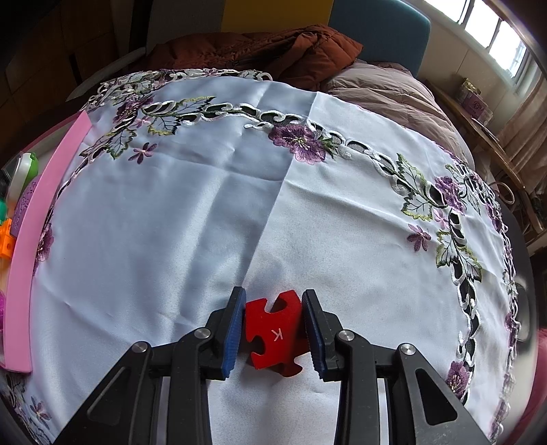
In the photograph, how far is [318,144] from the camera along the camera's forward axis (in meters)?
0.189

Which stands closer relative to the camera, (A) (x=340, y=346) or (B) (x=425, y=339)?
(A) (x=340, y=346)

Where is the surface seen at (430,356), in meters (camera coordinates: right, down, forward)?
(0.125, 0.093, 0.111)

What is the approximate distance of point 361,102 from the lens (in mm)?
325

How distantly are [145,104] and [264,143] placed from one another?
0.183m

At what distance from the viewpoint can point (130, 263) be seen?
11.7 centimetres

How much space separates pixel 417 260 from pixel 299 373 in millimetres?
132

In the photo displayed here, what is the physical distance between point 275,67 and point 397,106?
11.08 inches

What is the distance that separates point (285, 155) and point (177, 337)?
163 mm

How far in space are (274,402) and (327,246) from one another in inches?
4.21

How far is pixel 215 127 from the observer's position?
0.182m

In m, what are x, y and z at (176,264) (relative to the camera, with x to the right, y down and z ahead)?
(-0.060, 0.016, 0.122)

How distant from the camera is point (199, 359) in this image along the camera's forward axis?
0.217 feet

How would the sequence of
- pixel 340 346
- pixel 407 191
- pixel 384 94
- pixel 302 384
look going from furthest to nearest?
pixel 384 94 > pixel 407 191 > pixel 302 384 > pixel 340 346

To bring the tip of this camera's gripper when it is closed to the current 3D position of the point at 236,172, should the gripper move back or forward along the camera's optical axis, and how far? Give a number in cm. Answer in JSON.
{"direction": "forward", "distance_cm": 3.1}

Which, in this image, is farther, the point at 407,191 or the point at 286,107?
the point at 286,107

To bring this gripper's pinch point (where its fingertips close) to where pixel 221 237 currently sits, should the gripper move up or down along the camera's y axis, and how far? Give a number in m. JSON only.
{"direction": "up", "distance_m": 0.038}

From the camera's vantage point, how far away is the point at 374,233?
0.500 feet

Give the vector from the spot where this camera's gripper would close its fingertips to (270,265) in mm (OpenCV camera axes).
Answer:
(-2, -20, 2)

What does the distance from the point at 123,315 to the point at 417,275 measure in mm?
219

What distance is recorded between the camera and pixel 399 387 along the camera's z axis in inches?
2.02

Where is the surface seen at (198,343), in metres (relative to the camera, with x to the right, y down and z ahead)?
(-0.029, 0.040, 0.071)

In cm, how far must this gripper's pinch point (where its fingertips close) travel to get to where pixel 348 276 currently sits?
5.2

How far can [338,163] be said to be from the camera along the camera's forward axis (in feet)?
0.593

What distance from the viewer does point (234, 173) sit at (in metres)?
0.160

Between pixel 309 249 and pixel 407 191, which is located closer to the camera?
pixel 309 249

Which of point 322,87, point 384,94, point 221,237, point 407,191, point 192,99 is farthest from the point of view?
point 322,87
